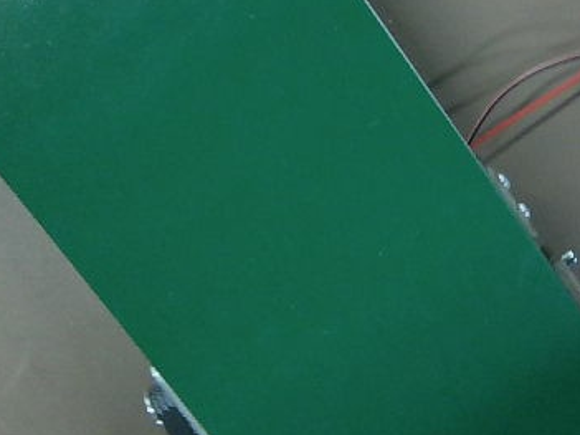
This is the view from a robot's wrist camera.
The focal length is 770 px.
Please compare the spot at pixel column 321, row 48 and the spot at pixel column 40, row 243 and say which is nearer to the camera.

the spot at pixel column 321, row 48

So how far away from us is the spot at pixel column 243, row 131 in this picture in mm?

283 mm

From this vantage point, how far off is the spot at pixel column 258, row 429 in mm?

310 mm

What is the depth value of the spot at pixel column 260, row 149 in mm?

284 mm

what is distance of the spot at pixel column 261, row 141 to the camera
Measure in mm.

284 mm

Depth reading at the spot at pixel column 60, row 113 in mm?

287 mm

How far off is the spot at pixel column 260, row 149 from the spot at pixel column 243, row 131 in mm?

9 mm

